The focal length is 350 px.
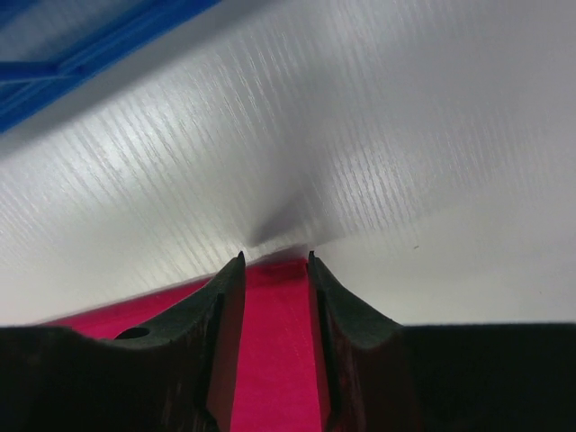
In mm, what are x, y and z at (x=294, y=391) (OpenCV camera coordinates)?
(2, 97, 197)

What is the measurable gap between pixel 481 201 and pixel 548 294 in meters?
0.068

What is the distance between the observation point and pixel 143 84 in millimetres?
134

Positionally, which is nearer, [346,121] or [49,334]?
[49,334]

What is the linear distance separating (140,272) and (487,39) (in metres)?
0.175

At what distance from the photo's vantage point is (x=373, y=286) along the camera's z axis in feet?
0.565

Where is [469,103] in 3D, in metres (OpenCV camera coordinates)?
(0.070, -0.045, 0.137)

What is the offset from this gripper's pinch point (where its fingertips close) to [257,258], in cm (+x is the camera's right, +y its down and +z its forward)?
(-0.9, -0.1, 1.6)

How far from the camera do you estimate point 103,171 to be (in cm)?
14.8

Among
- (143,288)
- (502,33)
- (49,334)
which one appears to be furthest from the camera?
(143,288)

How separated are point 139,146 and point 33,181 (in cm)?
5.0

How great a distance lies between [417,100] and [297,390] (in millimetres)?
161

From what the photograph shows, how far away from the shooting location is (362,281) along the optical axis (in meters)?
0.171

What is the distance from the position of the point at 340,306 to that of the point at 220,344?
0.122 ft

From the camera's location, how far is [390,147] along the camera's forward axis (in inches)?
5.68

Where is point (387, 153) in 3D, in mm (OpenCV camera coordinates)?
(40, -27, 145)

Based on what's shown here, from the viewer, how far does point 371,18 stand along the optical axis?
0.125m

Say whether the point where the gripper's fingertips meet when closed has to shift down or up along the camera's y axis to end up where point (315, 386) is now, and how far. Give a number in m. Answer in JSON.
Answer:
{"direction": "down", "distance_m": 0.074}

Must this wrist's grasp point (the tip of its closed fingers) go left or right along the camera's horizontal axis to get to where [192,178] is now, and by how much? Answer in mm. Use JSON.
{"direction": "left", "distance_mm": 35}

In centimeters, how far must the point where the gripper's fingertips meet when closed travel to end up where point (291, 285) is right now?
2.4

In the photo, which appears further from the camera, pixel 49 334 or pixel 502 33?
pixel 502 33

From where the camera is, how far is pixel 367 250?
6.46 inches

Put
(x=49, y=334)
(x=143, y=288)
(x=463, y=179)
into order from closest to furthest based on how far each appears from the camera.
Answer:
(x=49, y=334) < (x=463, y=179) < (x=143, y=288)

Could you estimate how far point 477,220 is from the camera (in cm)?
15.8

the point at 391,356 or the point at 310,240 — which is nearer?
the point at 391,356

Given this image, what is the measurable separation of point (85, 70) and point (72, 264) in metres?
0.090

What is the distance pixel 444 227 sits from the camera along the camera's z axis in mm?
159
